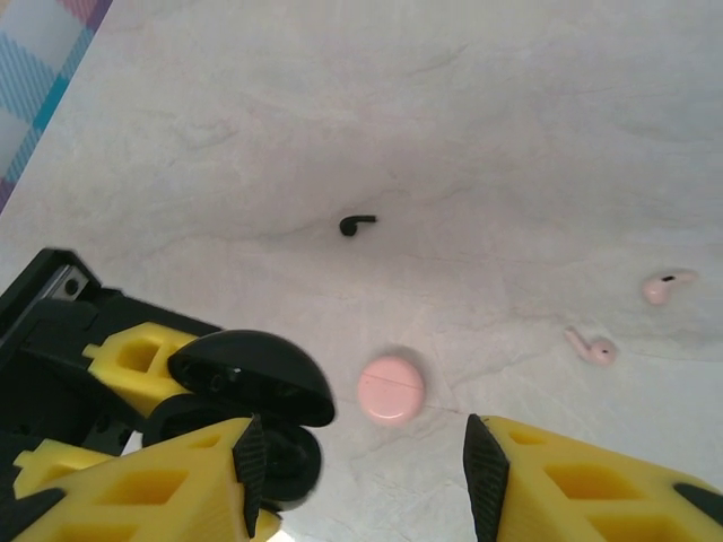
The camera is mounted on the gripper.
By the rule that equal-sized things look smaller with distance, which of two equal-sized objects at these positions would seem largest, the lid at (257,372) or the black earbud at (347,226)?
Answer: The lid.
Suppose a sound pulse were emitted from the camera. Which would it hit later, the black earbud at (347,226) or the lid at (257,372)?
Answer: The black earbud.
